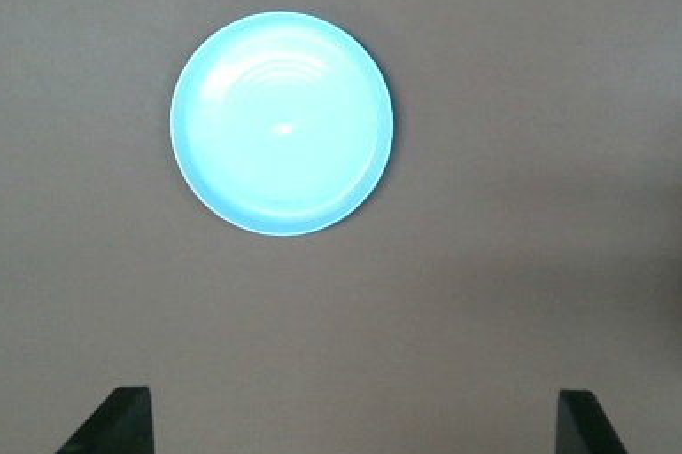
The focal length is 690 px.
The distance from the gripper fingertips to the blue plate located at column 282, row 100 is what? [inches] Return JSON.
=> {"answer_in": 17.4}
